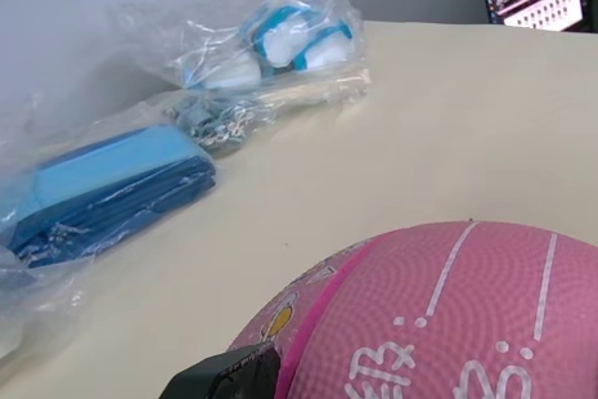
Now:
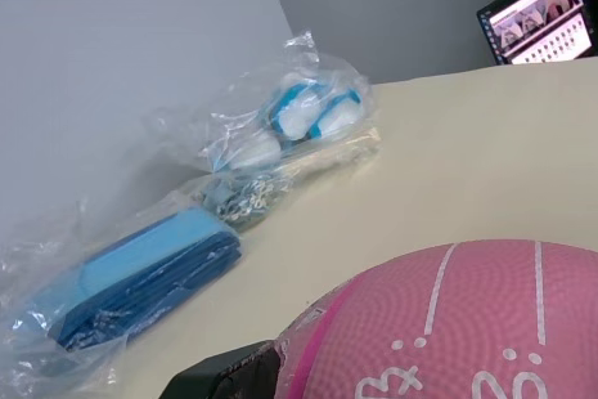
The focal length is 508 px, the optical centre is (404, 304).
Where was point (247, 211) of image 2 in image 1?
[224, 138]
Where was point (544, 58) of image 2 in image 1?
[536, 23]
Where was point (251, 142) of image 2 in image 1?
[230, 61]
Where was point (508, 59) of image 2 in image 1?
[501, 18]
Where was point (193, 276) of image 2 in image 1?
[162, 199]
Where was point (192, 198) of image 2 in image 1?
[163, 114]
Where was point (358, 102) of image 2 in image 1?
[349, 37]
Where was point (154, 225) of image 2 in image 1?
[121, 138]
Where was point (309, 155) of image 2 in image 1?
[295, 87]
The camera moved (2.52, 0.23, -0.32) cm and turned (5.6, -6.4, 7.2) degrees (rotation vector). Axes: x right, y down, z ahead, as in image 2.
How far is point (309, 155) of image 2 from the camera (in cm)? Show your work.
Same point in image 1: (295, 87)
Lens distortion: small
Without the rotation = (295, 87) rotated by (-5.6, 6.4, -7.2) degrees = (334, 158)
Shift in x = 334 - 309 = 25 px
Pixels from centre = 334 - 404 = -70 px
Depth = (focal length * move right - pixels from centre * move ahead) / shift = (508 * 2.52 - (-70) * (-0.32)) / 25 = (1280.16 - 22.4) / 25 = 1257.76 / 25 = 50.3 cm
